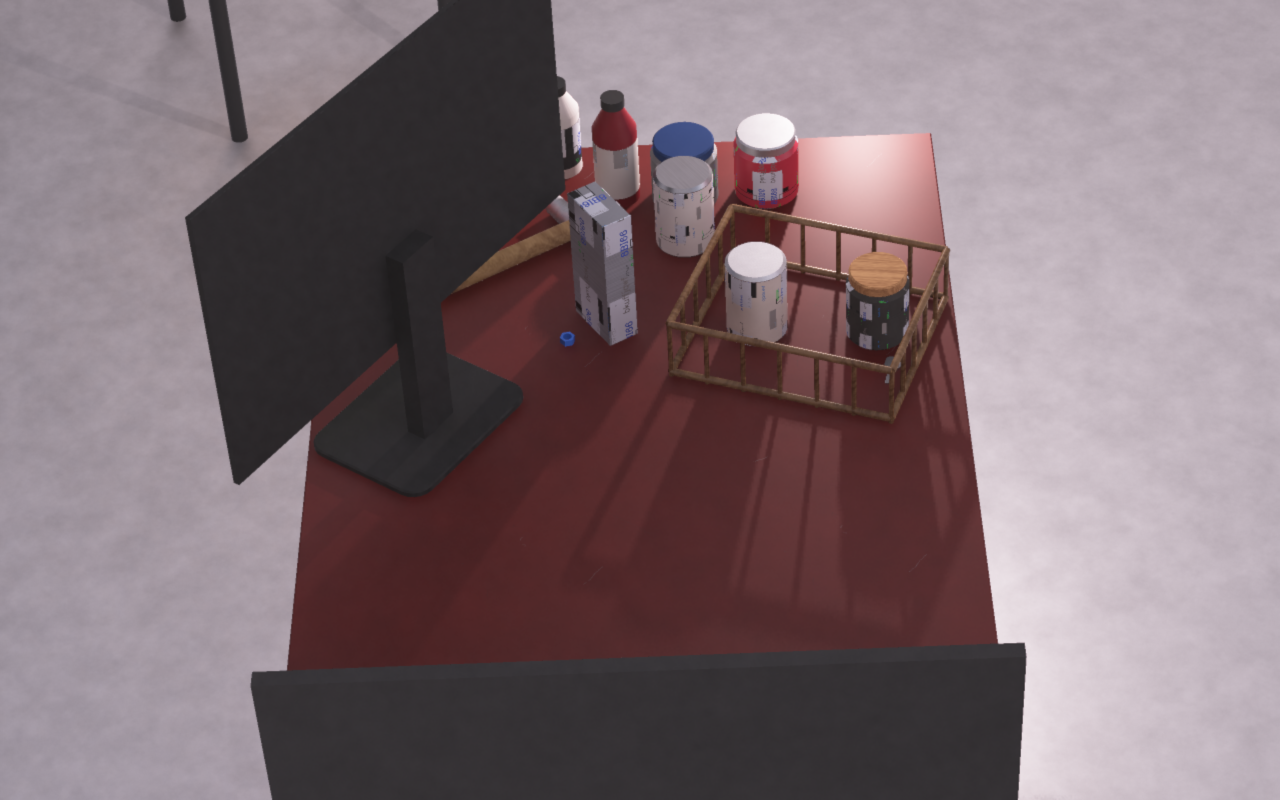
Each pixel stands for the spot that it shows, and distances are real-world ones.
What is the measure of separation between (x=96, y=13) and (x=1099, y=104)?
176.0 cm

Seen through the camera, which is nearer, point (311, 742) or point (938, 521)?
point (311, 742)

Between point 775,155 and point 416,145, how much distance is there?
0.609 metres

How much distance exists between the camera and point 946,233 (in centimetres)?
491.3

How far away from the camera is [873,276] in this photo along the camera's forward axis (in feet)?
12.082

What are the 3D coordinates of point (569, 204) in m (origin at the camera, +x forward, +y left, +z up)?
(3.695, 0.084, 0.233)

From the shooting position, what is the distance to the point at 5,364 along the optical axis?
4.779 m

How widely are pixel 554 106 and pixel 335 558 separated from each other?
59.8cm

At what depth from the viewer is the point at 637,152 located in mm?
3926

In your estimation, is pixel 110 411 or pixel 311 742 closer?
pixel 311 742

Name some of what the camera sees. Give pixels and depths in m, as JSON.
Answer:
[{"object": "can", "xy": [683, 206], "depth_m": 3.819}]

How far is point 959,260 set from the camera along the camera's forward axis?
486.3 centimetres

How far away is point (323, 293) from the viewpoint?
11.141 ft

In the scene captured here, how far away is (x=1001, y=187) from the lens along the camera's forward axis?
16.379 feet

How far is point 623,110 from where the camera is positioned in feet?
12.736

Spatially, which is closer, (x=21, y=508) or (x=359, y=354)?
(x=359, y=354)

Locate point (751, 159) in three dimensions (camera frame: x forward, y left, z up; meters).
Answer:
(3.891, -0.140, 0.302)

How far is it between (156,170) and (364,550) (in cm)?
175.9
